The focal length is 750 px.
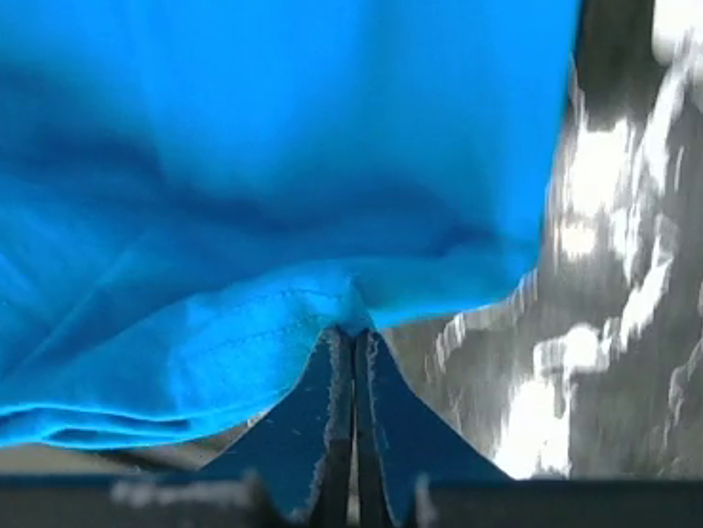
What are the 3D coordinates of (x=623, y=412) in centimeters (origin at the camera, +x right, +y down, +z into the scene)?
(8.3, 4.5, 22.7)

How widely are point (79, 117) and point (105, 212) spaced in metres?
0.03

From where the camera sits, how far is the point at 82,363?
0.17 meters

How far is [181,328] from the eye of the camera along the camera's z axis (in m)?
0.17

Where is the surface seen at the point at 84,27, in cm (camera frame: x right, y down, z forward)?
(-7.7, -6.8, 21.4)

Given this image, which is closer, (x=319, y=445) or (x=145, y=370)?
(x=319, y=445)

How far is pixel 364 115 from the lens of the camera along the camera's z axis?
0.20 m

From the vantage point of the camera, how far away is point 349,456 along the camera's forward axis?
90 millimetres

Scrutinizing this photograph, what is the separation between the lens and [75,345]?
18.4 cm

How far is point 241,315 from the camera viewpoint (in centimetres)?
15.6

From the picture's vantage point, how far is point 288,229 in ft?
0.71

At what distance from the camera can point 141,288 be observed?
20.0cm

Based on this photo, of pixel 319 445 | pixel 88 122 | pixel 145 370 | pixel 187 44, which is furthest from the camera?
pixel 88 122

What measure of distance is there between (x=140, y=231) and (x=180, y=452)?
0.13 m

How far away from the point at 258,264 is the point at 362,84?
0.06 m

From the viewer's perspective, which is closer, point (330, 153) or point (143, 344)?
point (143, 344)

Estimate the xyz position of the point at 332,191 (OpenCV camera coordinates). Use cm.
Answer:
(-0.5, -2.0, 21.0)

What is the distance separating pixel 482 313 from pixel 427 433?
0.13m

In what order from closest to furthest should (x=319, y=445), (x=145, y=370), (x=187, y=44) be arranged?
(x=319, y=445) < (x=145, y=370) < (x=187, y=44)

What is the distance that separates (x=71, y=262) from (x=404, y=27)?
10.7 centimetres

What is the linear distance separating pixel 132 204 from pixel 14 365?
6.2 cm

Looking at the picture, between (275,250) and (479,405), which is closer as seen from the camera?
(275,250)

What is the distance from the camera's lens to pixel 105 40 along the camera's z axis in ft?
0.70
